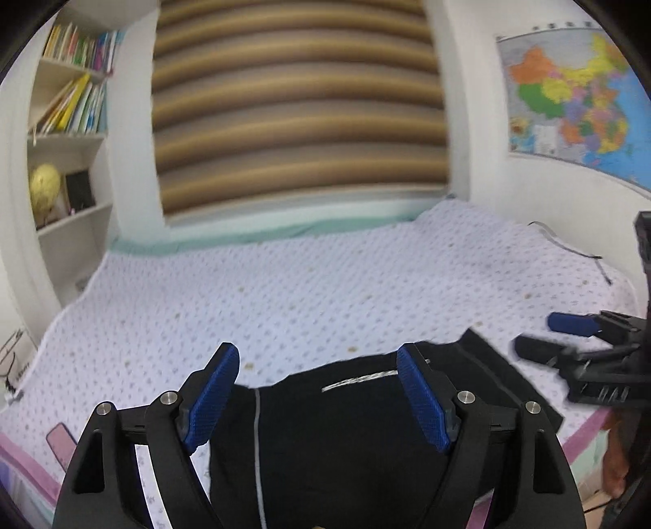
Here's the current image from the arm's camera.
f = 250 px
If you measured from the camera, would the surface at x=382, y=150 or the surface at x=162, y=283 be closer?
surface at x=162, y=283
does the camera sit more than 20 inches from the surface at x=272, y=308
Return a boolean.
true
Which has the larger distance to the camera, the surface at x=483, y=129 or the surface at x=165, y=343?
surface at x=483, y=129
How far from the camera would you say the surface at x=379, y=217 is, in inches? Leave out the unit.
47.2
